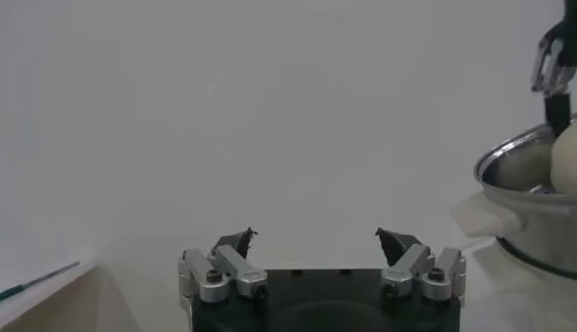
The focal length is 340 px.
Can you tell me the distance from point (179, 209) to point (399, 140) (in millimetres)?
446

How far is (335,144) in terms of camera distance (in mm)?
634

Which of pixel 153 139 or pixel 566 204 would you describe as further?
pixel 153 139

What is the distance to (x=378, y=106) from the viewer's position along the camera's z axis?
2.030ft

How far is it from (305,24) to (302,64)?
72mm

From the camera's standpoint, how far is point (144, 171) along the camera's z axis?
0.656 m

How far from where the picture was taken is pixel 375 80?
2.004 feet

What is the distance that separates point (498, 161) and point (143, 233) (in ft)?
2.065

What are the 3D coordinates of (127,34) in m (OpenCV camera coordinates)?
(-0.295, -0.241, 0.617)

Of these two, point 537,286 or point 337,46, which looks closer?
point 537,286

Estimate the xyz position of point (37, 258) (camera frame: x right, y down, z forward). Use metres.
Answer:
(-0.513, 0.189, 0.695)

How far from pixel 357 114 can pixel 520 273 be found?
1.237 ft

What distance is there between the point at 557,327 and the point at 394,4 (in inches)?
20.60

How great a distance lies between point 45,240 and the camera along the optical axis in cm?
68.8

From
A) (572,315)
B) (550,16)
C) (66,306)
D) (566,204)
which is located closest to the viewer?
(566,204)

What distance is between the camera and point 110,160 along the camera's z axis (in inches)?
25.82

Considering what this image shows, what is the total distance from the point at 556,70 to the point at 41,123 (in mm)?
803

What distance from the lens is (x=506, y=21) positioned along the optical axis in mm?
586

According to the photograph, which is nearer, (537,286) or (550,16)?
(537,286)

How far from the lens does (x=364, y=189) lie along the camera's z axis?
64.7 centimetres

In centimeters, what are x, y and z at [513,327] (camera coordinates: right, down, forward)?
(29.2, 20.9, 42.9)

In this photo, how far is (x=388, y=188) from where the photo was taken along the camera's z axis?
645 mm

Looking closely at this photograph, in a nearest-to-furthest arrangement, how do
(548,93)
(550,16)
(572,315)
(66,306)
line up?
(572,315) < (548,93) < (550,16) < (66,306)
